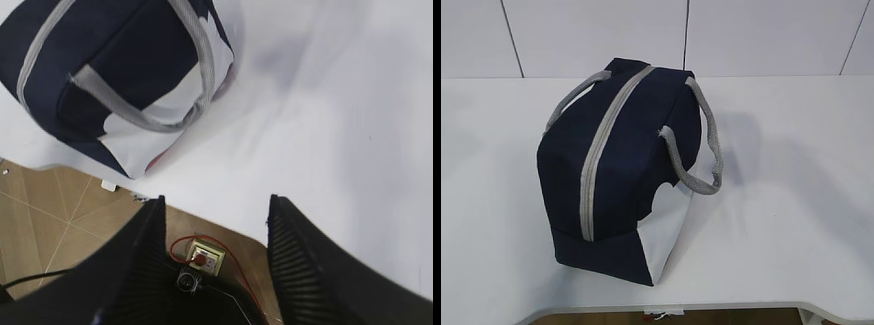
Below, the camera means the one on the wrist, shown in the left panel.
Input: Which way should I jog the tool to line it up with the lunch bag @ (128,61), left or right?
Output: left
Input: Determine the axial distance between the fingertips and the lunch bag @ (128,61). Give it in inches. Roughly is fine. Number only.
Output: 8
